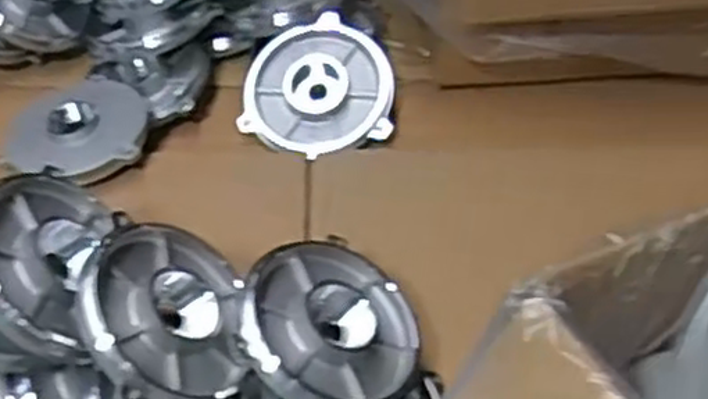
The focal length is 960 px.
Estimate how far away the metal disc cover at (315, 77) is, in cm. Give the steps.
Edge pixels: (242, 87), (395, 87)
Real size ≈ 12.2 cm
Size in pixels = 395 − 242 = 153 px
Distance = focal length × real size ÷ size in pixels = 960 × 12.2 ÷ 153 = 76.5 cm
